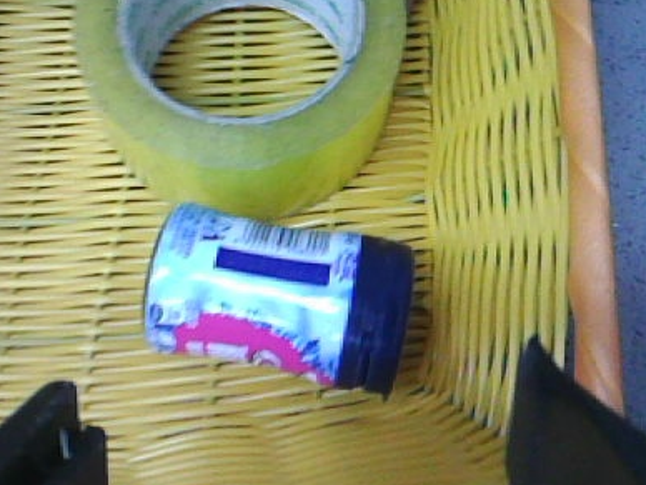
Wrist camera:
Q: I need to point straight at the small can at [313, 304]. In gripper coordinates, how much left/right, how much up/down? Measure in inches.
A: right: 0.2 in / down: 1.5 in
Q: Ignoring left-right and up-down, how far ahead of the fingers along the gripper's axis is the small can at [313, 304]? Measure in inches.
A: ~4.5 in
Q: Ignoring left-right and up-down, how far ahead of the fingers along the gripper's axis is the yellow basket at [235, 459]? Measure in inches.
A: ~4.0 in
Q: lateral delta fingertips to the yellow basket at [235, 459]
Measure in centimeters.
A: left: 1.8 cm
